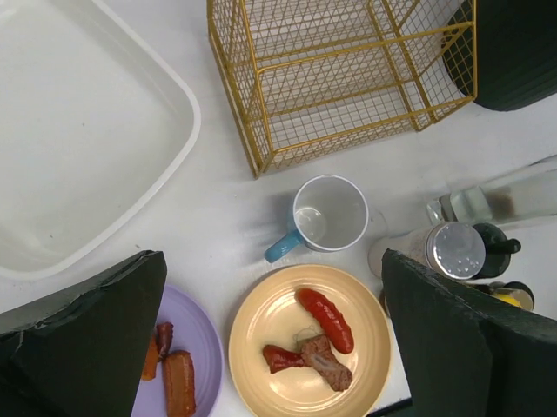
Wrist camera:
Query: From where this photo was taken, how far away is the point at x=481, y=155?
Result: 565 millimetres
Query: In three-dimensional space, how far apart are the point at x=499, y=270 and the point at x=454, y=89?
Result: 304 millimetres
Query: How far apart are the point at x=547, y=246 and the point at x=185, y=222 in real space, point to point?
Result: 523 millimetres
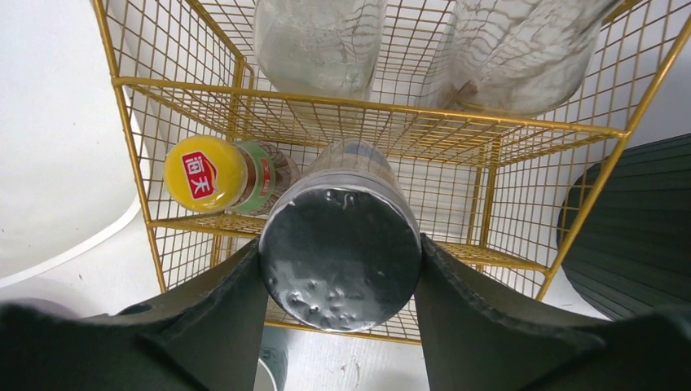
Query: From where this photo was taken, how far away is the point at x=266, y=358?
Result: 280 millimetres
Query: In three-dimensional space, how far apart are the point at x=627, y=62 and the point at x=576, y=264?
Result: 216 millimetres
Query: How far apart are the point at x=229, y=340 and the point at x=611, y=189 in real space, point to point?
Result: 332 millimetres
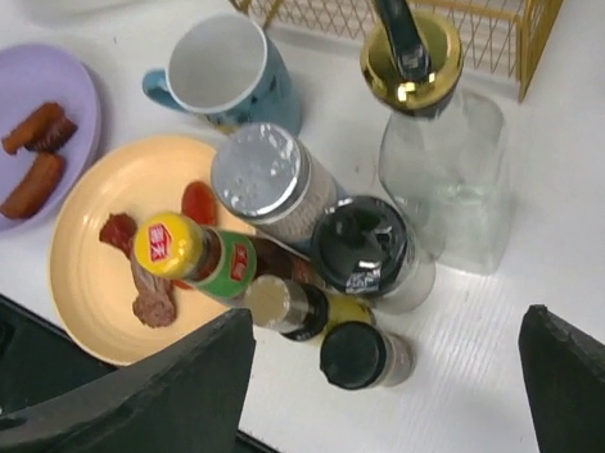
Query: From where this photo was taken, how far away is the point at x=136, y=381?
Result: 96 millimetres
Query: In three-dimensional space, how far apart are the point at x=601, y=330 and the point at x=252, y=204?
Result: 260 millimetres
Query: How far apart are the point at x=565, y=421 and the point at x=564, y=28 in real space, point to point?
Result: 421 millimetres
